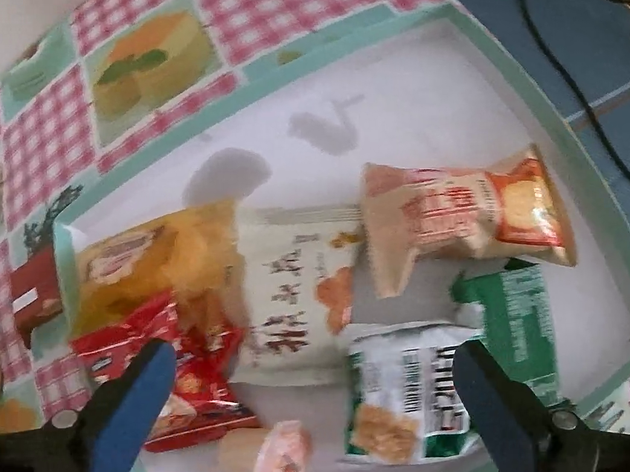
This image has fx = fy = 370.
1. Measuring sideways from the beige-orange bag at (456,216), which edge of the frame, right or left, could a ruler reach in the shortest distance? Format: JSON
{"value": "right"}
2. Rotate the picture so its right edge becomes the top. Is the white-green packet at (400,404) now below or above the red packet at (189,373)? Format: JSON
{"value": "above"}
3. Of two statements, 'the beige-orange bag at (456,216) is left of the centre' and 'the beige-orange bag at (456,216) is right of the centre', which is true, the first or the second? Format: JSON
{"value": "the second"}
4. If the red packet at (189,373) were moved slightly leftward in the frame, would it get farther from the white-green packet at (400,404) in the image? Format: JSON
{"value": "yes"}
